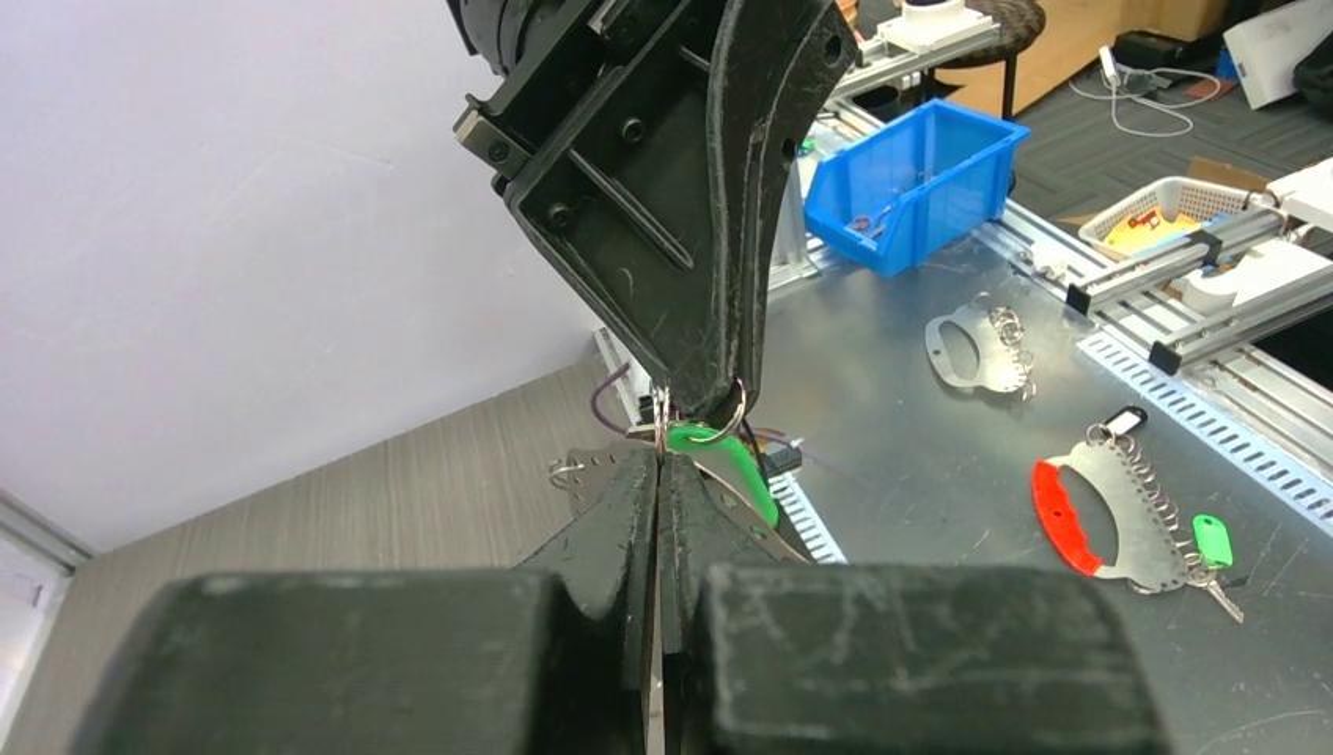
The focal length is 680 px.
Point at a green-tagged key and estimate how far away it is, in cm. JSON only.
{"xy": [1209, 530], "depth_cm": 54.3}
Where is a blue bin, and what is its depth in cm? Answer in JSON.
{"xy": [873, 189], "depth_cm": 94.9}
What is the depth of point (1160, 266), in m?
0.74
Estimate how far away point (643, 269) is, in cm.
17.0
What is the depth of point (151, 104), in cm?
61.3
